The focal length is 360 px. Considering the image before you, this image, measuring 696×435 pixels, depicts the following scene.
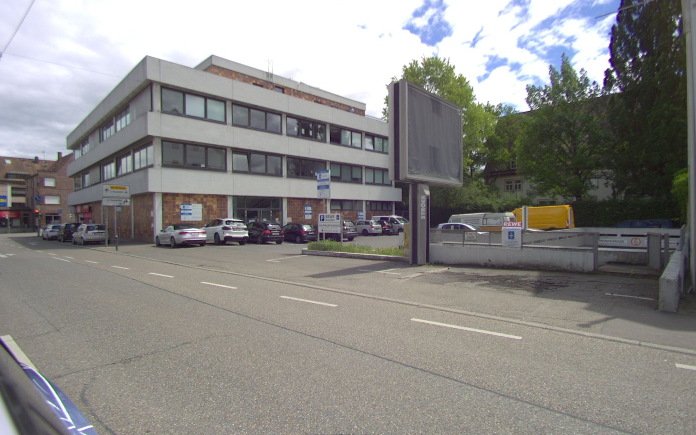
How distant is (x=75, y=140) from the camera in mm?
42507

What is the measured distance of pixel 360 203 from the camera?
3897 cm

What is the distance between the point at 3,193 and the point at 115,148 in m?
66.5

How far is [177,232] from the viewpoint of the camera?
19982 millimetres

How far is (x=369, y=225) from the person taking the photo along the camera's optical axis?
3268cm

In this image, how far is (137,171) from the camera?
2712cm

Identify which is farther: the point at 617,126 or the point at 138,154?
the point at 617,126

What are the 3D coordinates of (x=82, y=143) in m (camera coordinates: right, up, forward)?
(-30.83, 8.45, 42.84)

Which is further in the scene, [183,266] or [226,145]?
[226,145]

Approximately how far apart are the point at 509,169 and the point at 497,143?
6261 millimetres

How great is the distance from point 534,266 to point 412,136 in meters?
4.85

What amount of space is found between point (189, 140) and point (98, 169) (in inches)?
678

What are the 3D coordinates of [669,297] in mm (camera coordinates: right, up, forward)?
(5139, -1240, 5690)

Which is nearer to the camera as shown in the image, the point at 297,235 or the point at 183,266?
the point at 183,266

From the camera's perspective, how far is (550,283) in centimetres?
751

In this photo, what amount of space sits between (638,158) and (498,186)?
27.2 meters

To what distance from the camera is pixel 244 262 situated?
515 inches

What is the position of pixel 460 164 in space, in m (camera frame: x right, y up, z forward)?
(4.25, 1.83, 13.02)

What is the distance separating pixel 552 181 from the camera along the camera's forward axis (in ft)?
113

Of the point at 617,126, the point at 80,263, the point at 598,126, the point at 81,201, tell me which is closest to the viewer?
the point at 80,263

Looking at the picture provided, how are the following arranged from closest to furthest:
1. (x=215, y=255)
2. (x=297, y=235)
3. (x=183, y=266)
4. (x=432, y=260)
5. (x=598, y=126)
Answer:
1. (x=432, y=260)
2. (x=183, y=266)
3. (x=215, y=255)
4. (x=297, y=235)
5. (x=598, y=126)

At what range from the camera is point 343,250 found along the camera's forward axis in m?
14.5

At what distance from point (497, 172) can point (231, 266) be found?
52711 mm
